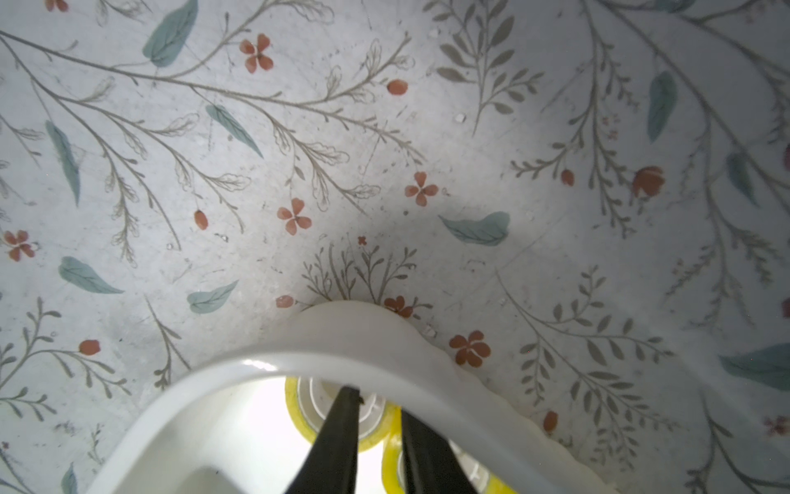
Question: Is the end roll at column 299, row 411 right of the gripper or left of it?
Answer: Left

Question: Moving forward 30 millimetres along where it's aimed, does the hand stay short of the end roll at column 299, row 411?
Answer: No

